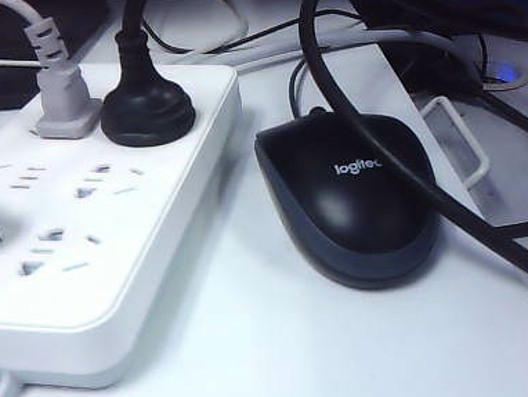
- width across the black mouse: 0.040 meters
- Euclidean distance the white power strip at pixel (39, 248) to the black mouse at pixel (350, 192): 0.102 meters
